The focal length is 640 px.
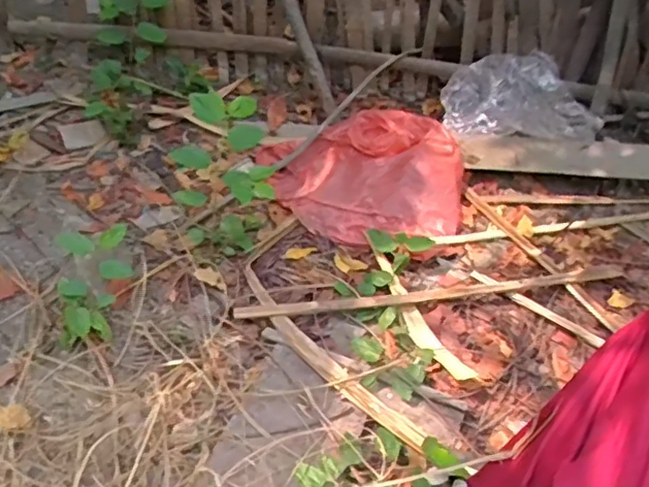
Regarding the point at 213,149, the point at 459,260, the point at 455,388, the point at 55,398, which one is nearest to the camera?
the point at 55,398

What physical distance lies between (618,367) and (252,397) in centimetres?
48.2

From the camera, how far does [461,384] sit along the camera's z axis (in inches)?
37.32

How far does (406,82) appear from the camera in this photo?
56.28 inches

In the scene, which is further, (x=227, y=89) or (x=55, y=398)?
(x=227, y=89)

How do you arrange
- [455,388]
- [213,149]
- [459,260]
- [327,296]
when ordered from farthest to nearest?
[213,149] > [459,260] > [327,296] > [455,388]

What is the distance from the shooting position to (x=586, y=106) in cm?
130.8

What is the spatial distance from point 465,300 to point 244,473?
1.595 feet

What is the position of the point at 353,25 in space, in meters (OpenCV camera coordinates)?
(0.062, -0.472, 1.380)

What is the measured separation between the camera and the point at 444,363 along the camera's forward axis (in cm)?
96.6

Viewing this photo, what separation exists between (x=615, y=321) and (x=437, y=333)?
0.312 meters

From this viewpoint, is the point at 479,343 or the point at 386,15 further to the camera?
the point at 386,15

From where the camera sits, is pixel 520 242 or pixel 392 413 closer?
pixel 392 413

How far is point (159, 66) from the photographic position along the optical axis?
1.365 m

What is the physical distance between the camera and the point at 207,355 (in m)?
0.934

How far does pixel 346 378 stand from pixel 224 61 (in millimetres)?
829

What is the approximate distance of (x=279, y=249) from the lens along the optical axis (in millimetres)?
1124

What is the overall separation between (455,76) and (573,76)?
30.4cm

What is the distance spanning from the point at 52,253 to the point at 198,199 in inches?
10.20

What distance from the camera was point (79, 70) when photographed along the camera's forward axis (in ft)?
4.587

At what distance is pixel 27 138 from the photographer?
122.6 cm

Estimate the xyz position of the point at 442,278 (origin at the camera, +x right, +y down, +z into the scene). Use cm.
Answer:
(20.8, 6.1, 113.0)

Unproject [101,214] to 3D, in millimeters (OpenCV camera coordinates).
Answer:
(-407, -54, 1149)
